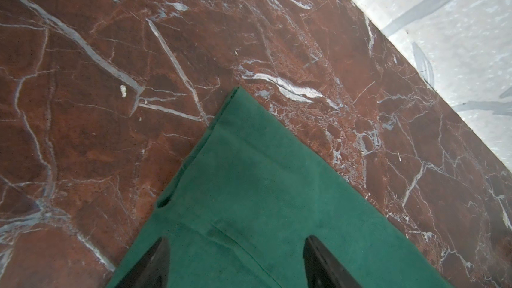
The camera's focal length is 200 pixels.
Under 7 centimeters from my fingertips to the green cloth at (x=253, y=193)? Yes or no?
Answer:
No
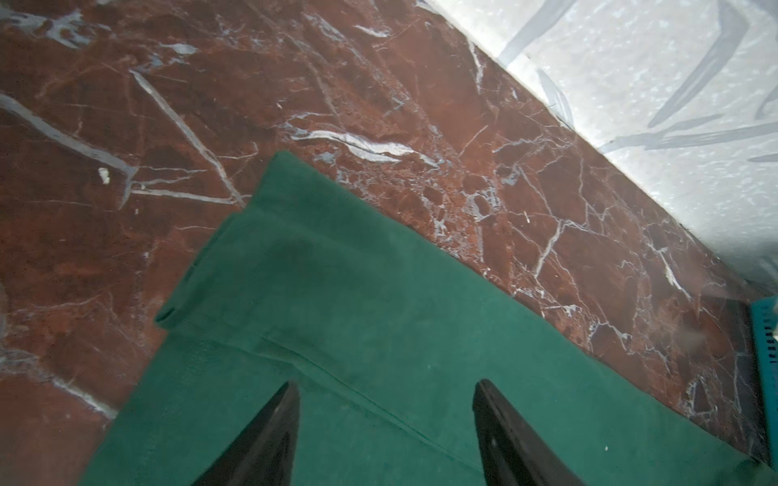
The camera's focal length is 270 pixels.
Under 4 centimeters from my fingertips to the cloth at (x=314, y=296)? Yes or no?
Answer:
No
